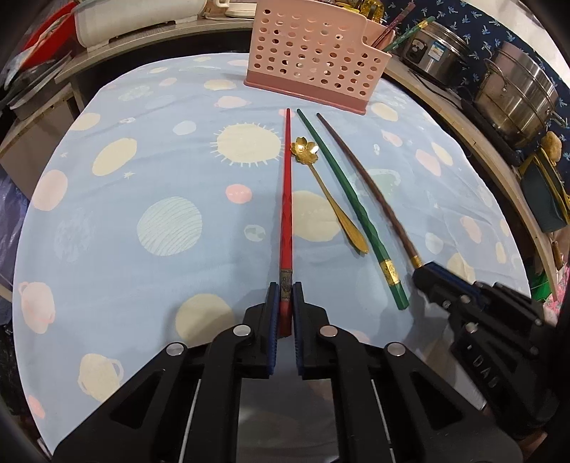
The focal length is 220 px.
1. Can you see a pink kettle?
No
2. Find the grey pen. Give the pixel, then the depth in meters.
Not in view
